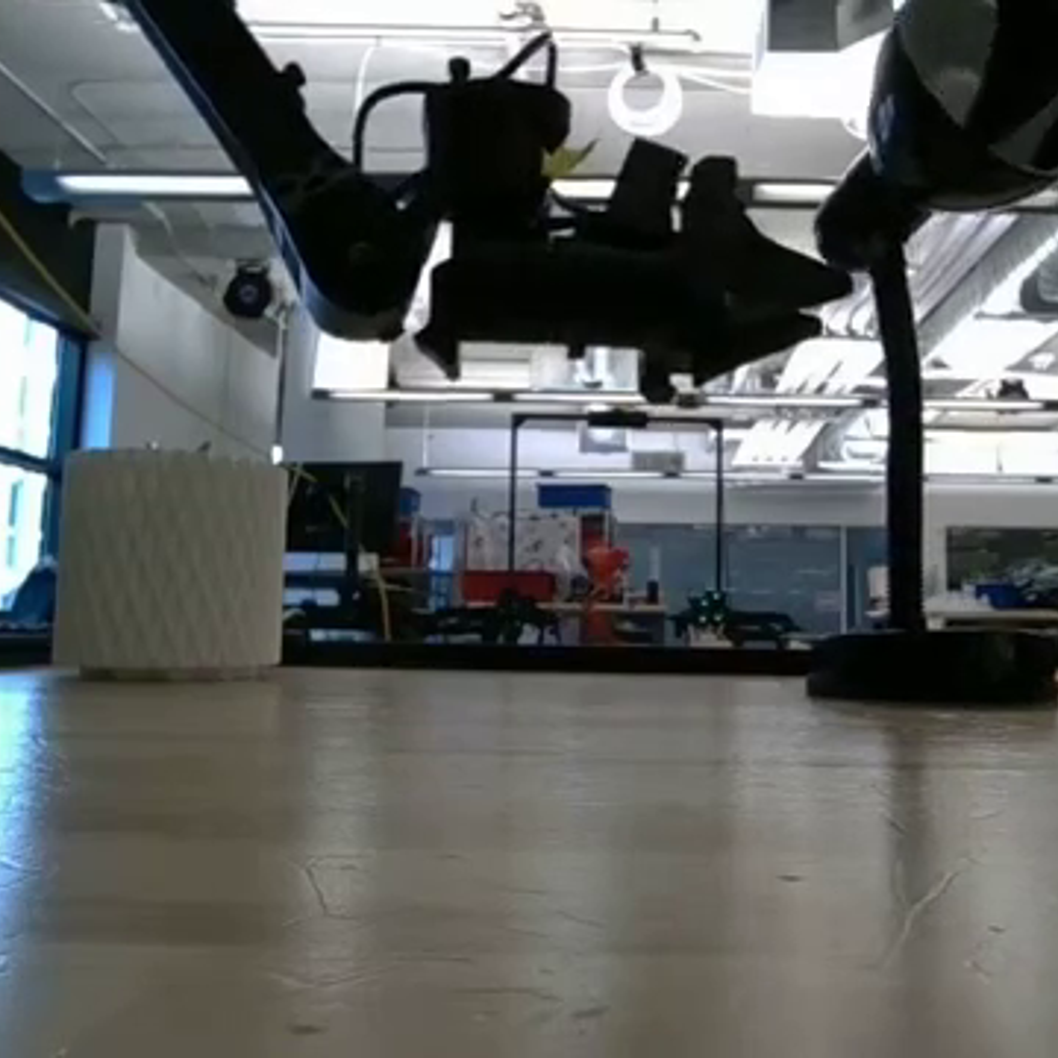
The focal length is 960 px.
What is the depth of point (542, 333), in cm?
49.3
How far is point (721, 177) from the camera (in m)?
0.429
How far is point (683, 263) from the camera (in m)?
0.429
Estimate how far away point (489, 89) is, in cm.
48.5
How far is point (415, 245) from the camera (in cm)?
46.1
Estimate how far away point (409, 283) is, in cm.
46.4
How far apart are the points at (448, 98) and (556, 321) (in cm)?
13.1
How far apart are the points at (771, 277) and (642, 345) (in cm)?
7.5
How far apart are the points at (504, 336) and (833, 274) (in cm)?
17.4
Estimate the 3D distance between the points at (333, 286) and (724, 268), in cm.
18.2
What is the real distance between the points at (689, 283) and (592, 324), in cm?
7.0
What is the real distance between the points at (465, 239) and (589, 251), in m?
0.062
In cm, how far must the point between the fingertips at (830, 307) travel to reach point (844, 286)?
2.7
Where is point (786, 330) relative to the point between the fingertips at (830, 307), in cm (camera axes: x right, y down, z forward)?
-2.1, 0.9, 1.9
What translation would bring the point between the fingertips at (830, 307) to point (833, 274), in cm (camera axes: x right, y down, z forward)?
-0.4, -1.0, -2.9
